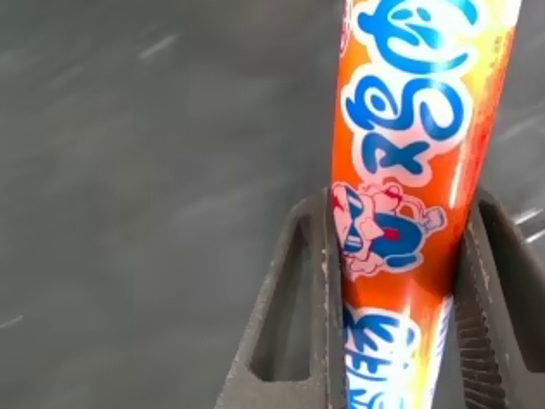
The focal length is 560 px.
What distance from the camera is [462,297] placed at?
9.6 centimetres

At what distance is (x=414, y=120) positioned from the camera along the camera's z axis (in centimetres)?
8.4

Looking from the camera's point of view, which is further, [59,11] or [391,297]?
[59,11]

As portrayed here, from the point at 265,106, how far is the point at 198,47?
2.9 cm

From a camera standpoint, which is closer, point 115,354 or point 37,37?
point 37,37

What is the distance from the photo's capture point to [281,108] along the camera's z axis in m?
0.196

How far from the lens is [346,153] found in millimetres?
93

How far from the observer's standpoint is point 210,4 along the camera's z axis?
0.606 feet

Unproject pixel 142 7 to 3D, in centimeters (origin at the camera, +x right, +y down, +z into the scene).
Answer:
(-3.9, -6.1, 18.1)

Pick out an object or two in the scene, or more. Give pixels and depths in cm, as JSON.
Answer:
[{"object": "sausage", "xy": [416, 104], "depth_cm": 8.3}]

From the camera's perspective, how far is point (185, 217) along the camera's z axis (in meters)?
0.196

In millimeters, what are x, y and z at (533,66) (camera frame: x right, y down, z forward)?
(105, -55, 214)

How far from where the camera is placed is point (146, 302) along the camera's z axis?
0.646ft

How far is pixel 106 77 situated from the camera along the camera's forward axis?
0.598 feet

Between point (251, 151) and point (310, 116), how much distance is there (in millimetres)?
24

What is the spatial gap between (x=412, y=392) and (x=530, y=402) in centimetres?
4.5

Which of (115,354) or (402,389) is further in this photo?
(115,354)

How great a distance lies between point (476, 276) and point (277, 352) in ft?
0.113
